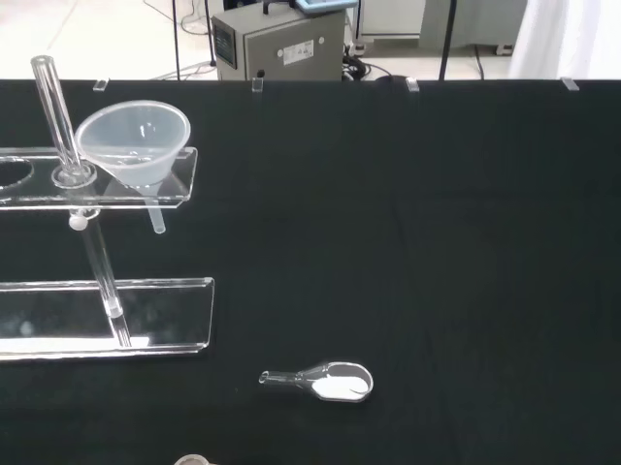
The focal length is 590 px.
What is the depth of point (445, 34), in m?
2.150
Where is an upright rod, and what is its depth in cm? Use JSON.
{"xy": [54, 113], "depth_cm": 46.2}
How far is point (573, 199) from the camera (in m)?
0.800
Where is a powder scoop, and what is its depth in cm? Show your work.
Pixel: (325, 381)
Endpoints: (261, 375), (373, 384)
Size in pixels = √((373 − 261)² + (384 − 375)²) = 112 px
True size ≈ 10.6 cm
Distance = focal length × true size / size in pixels = 590 × 10.6 / 112 = 55.8 cm
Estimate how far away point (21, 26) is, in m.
2.795
